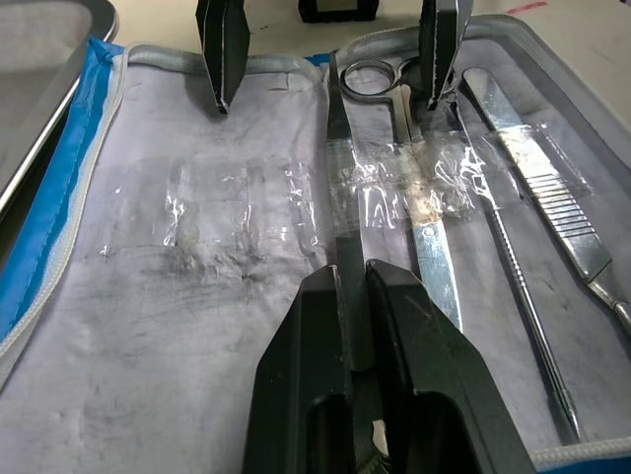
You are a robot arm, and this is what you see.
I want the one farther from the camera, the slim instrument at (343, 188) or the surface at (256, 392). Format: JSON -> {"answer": "slim instrument at (343, 188)"}
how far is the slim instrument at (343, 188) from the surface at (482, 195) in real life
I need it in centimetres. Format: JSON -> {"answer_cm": 4.0}
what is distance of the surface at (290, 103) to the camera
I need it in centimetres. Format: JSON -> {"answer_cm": 14.6}
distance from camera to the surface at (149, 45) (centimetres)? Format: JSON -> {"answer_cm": 15.4}
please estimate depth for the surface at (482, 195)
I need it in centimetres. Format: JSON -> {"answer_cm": 11.3}
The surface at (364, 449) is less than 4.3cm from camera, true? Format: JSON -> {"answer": false}
